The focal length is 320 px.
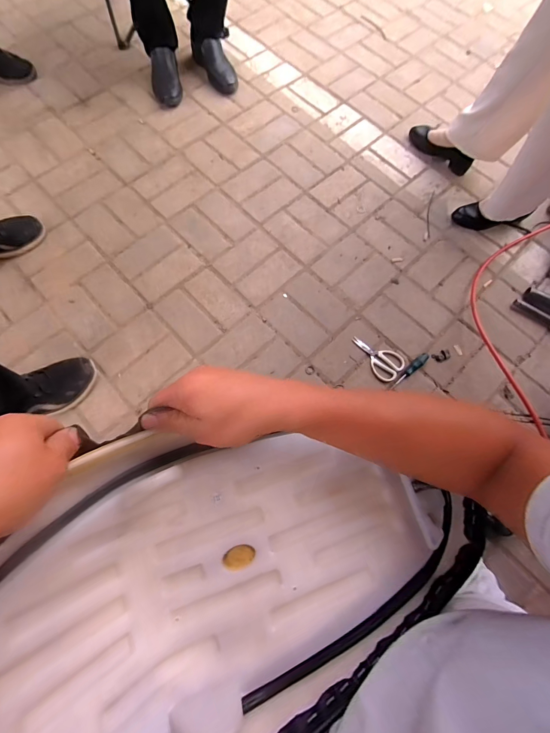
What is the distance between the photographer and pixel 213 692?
10.86 inches

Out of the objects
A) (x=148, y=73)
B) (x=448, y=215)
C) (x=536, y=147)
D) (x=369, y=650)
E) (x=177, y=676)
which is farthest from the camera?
(x=148, y=73)

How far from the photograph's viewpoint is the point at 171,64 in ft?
3.499

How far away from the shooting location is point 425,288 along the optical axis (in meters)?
0.910

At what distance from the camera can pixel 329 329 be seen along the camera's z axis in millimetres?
862

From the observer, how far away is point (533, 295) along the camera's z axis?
2.871 feet

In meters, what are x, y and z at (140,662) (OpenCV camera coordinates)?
(-0.115, 0.253, 0.277)

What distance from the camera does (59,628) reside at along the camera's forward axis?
0.256m

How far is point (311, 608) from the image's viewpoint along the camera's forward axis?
0.317 m

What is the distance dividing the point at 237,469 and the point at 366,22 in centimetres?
174.0

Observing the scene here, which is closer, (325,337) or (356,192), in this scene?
(325,337)

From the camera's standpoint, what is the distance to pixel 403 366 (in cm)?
82.5

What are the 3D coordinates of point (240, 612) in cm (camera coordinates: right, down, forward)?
(-3.3, 23.5, 30.9)

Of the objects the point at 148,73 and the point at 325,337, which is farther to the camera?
the point at 148,73

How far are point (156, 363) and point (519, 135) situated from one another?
112.5 centimetres

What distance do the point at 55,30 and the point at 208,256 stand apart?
1110mm

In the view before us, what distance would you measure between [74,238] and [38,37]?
899 mm

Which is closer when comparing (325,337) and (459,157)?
(325,337)

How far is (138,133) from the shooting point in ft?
3.446

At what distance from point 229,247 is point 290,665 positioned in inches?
35.24

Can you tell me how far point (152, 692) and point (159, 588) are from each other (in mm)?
71

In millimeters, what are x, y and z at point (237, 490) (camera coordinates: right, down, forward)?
(-38, 126, 330)

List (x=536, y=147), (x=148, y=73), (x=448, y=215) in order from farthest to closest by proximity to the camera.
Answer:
(x=148, y=73) > (x=448, y=215) > (x=536, y=147)
